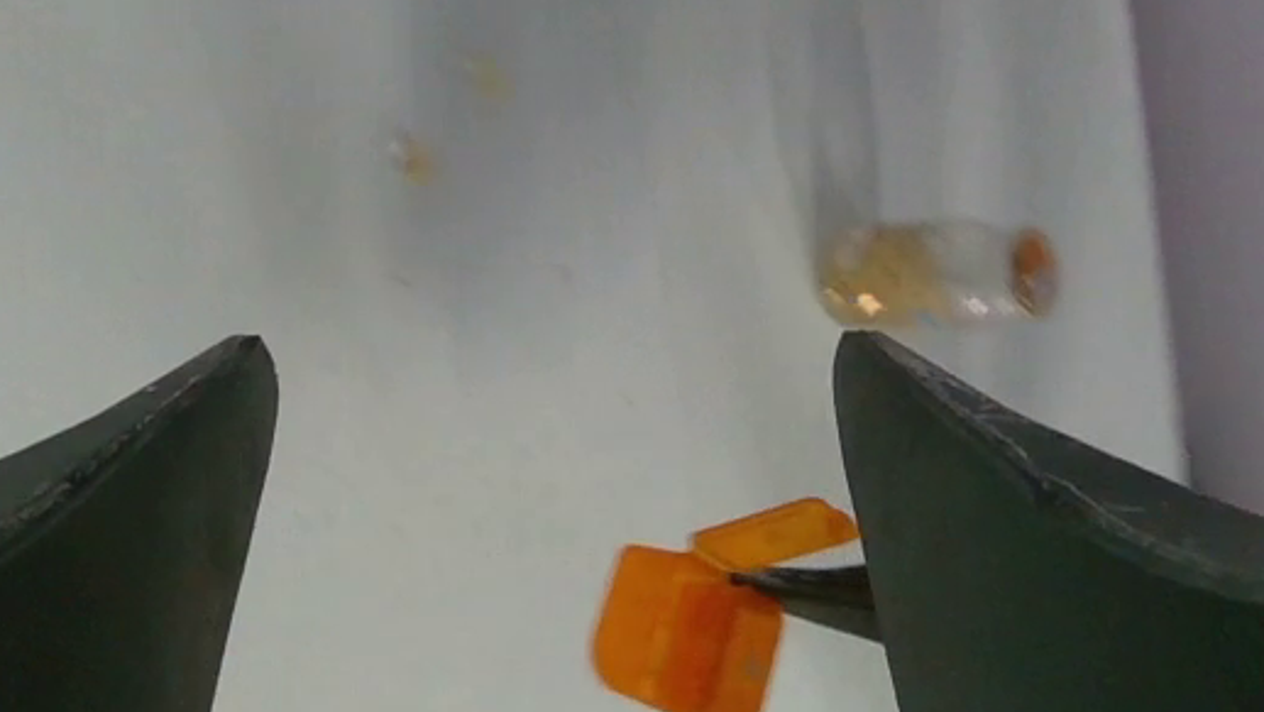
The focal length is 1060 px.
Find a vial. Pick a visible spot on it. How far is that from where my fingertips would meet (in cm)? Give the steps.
Where the fingertips would meet: pixel (551, 361), depth: about 14.9 cm
Vial: pixel (954, 272), depth: about 43.8 cm
Forward = object depth - fingertip depth = 43.8 - 14.9 = 28.9 cm
Right of the fingertips: about 16.5 cm
Down from the fingertips: about 0.0 cm
Total distance = sqrt(forward^2 + right^2 + down^2) = sqrt(28.9^2 + 16.5^2 + 0.0^2) = 33.3 cm
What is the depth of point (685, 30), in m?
0.451
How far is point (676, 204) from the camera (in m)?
0.440
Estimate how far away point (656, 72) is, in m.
0.439
